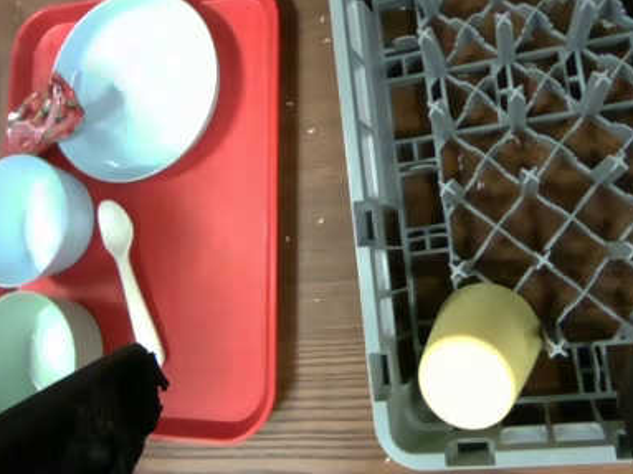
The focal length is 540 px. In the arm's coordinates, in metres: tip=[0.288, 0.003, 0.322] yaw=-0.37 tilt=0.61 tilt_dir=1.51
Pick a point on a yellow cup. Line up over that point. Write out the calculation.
Yellow cup: at (485, 341)
Spot straight below the gripper: (476, 285)
Offset right in the picture ≈ 0.008 m
Offset up in the picture ≈ -0.028 m
Picture right, in the arm's axes = (cos(yaw), sin(yaw)) = (cos(-0.37), sin(-0.37)) = (0.932, -0.362)
Picture up, in the arm's axes = (-sin(yaw), cos(yaw)) = (0.362, 0.932)
Move = offset right · picture right + offset up · picture up = 0.008 · (0.932, -0.362) + (-0.028) · (0.362, 0.932) = (-0.003, -0.029) m
New position = tip + move = (0.288, 0.003) + (-0.003, -0.029) = (0.285, -0.026) m
Length of the move = √((-0.003)² + (-0.029)²) = 0.029 m
Already lined up (within 0.02 m)? 0.029 ≥ 0.02, so no
